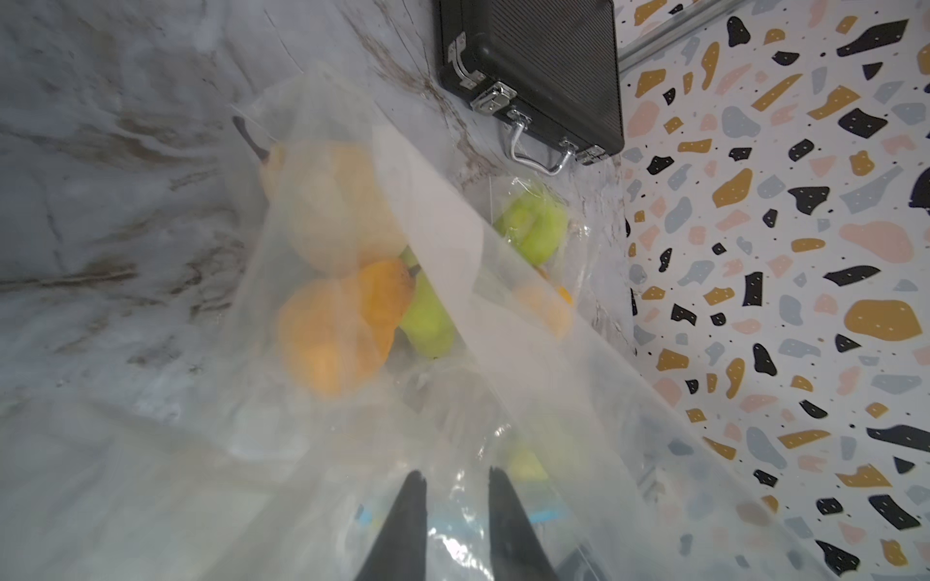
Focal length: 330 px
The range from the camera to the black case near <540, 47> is 32.0 centimeters.
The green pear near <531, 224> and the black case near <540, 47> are 17.1 centimeters apart.
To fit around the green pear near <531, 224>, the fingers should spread 5.9 centimeters.
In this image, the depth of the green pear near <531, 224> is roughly 29.8 centimeters.
